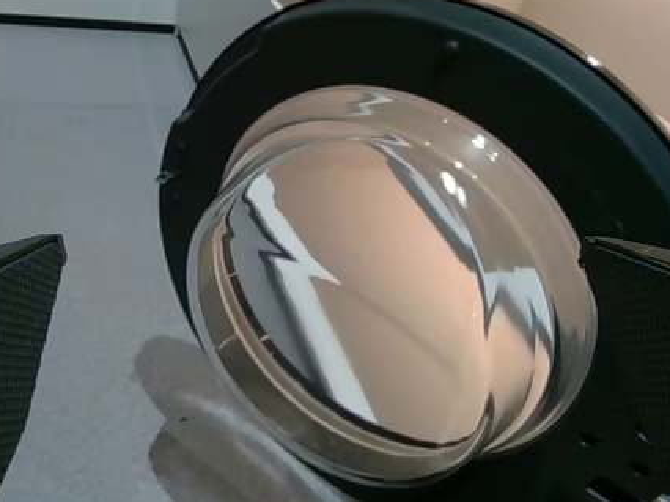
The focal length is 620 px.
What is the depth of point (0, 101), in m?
1.300
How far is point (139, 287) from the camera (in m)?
0.944
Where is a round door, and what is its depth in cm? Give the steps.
Position in the image: (384, 301)
Edge pixels: (321, 470), (524, 21)
Size in pixels = sqrt((524 - 321)^2 + (470 - 21)^2) = 493 px
Actual size: about 31.4 cm
Distance = focal length * actual size / size in pixels = 620 * 31.4 / 493 = 39.5 cm
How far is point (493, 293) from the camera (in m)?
0.359
